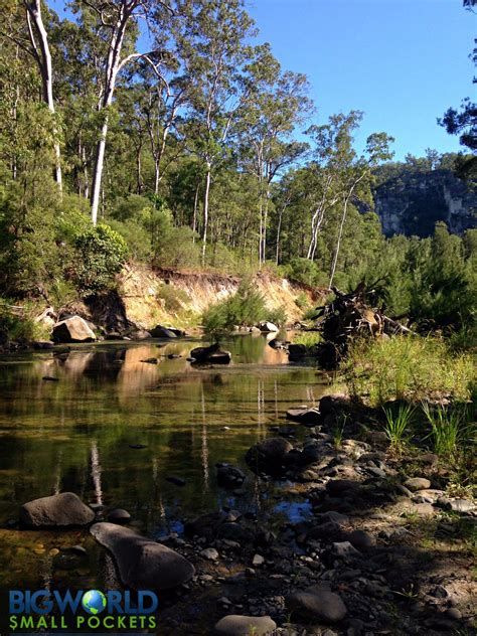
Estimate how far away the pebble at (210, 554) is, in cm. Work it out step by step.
Endpoints: (200, 554), (218, 554)
Actual span ≈ 13.6 cm
Span in pixels = 218 - 200 = 18 px
Focal length ≈ 500 px
Depth = focal length × actual span / span in pixels = 500 × 13.6 / 18 = 377.8 cm
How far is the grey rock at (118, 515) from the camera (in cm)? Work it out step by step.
Endpoints: (108, 514), (131, 519)
Actual span ≈ 20.3 cm
Span in pixels = √((131 - 108)² + (519 - 514)²) = 24 px
Depth = focal length × actual span / span in pixels = 500 × 20.3 / 24 = 422.9 cm
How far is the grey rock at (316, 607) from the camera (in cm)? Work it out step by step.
Endpoints: (287, 596), (346, 613)
Actual span ≈ 35.2 cm
Span in pixels = √((346 - 287)² + (613 - 596)²) = 61 px
Depth = focal length × actual span / span in pixels = 500 × 35.2 / 61 = 288.5 cm
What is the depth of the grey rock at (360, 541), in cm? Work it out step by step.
Endpoints: (348, 540), (375, 540)
Actual span ≈ 20.4 cm
Span in pixels = 375 - 348 = 27 px
Depth = focal length × actual span / span in pixels = 500 × 20.4 / 27 = 377.8 cm
